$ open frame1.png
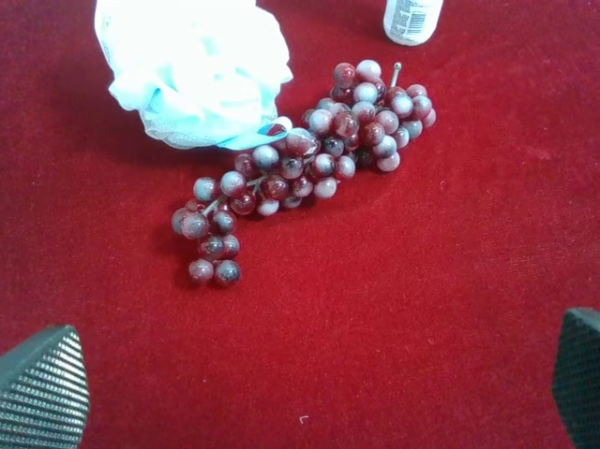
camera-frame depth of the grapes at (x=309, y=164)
414 mm, roughly.
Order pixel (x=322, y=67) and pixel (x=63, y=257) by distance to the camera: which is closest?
Pixel (x=63, y=257), by the look of it.
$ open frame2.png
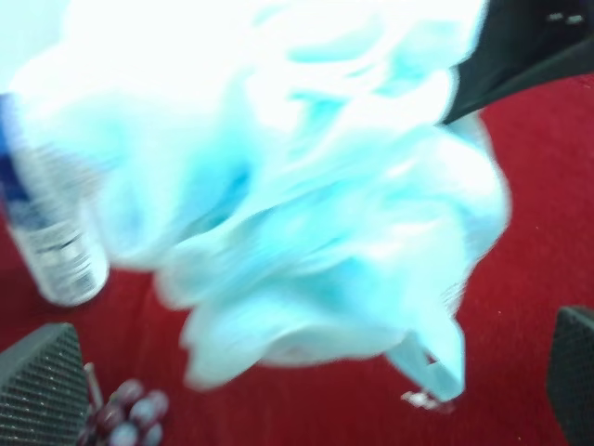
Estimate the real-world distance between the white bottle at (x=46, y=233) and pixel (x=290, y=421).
Roughly 215 mm in a straight line.
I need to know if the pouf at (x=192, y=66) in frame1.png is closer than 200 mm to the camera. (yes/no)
No
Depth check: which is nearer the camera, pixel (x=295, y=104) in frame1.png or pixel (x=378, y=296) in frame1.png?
Pixel (x=378, y=296) in frame1.png is closer to the camera.
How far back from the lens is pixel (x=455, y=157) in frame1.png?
It's 483 mm away.
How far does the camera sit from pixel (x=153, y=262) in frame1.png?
Roughly 410 mm.
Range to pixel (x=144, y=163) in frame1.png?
Close to 460 mm.
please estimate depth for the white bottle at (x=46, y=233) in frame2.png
That's 389 mm.
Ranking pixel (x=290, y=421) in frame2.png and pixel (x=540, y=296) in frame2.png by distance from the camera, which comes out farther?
My answer is pixel (x=540, y=296) in frame2.png.
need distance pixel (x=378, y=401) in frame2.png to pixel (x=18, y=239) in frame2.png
Roughly 284 mm.
